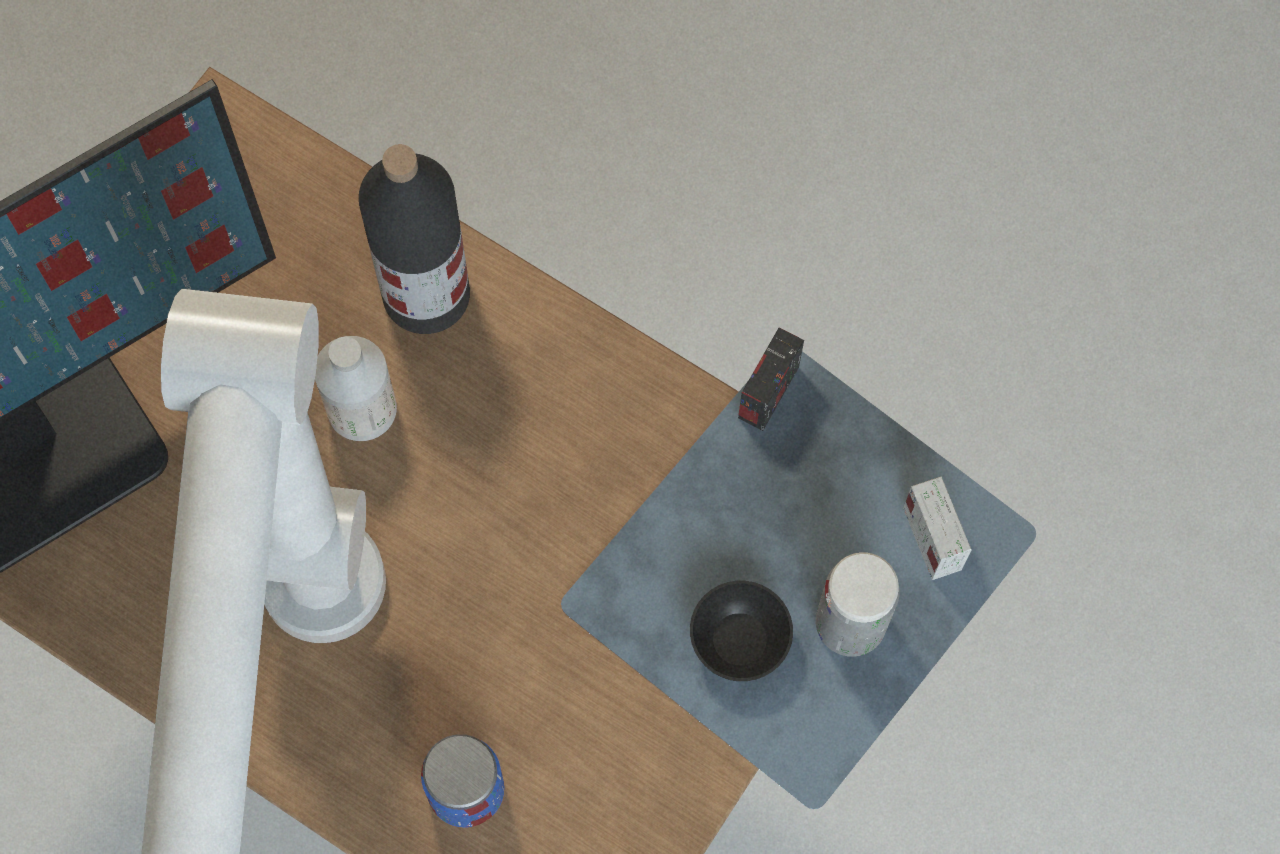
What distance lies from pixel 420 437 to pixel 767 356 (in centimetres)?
35.0

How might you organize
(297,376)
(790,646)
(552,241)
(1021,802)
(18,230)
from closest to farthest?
(297,376), (18,230), (790,646), (1021,802), (552,241)

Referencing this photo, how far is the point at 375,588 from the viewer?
7.536ft

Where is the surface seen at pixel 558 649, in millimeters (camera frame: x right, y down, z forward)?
(-78, 212, 2315)

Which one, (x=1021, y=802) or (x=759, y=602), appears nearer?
(x=759, y=602)

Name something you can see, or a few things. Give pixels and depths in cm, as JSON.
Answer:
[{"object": "bowl", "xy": [741, 631], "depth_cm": 231.6}, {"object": "bottle", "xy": [415, 240], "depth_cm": 220.0}]

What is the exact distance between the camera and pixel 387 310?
2411mm

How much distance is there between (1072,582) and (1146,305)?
1.351 feet

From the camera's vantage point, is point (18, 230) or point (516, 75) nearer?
point (18, 230)

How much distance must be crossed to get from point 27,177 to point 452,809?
1540 millimetres

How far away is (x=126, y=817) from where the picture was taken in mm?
3093

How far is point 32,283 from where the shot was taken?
2.065m

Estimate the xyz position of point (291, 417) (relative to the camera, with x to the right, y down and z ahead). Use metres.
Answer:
(-0.256, -0.007, 1.788)

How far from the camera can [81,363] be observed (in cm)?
225.0

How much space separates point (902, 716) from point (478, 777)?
1.080m

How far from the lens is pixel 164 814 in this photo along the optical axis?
1721mm

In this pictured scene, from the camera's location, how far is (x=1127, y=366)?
130.03 inches

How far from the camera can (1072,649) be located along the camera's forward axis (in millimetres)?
3174
